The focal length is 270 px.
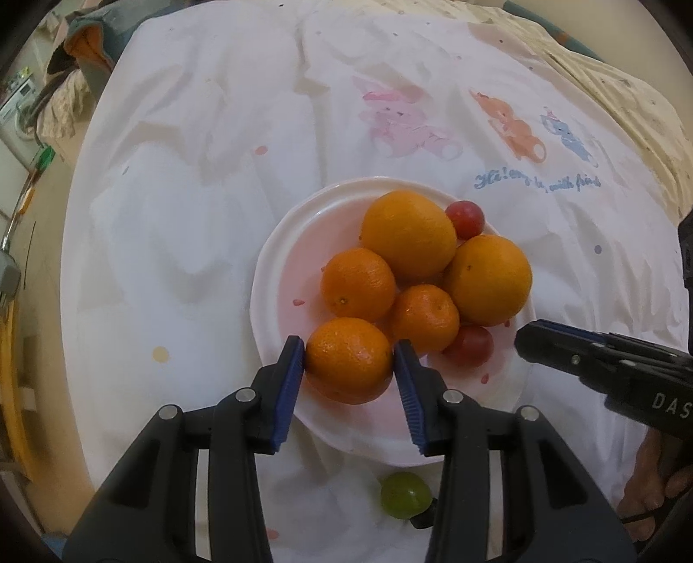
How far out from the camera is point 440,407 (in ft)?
0.24

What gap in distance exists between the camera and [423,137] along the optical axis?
0.24 meters

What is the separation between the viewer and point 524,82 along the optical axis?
0.34m

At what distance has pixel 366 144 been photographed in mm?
223

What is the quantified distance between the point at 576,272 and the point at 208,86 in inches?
17.73

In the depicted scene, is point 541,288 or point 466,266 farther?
point 541,288

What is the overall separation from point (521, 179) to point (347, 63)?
26.9 centimetres

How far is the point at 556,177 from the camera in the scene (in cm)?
24.5

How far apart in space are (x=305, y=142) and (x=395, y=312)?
164 millimetres

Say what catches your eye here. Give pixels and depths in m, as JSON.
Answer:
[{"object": "small orange", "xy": [349, 359], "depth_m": 0.108}, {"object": "white plate", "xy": [277, 242], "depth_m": 0.161}]

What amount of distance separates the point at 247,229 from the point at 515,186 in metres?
0.24

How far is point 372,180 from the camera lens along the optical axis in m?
0.19

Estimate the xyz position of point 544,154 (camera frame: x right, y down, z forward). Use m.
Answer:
(0.265, -0.169, 0.255)

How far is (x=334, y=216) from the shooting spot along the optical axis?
0.599 ft

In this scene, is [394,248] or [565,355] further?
[394,248]

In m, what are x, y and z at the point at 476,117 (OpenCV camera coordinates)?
(0.156, -0.196, 0.248)

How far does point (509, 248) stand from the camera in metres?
0.15

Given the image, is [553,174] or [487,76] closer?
[553,174]
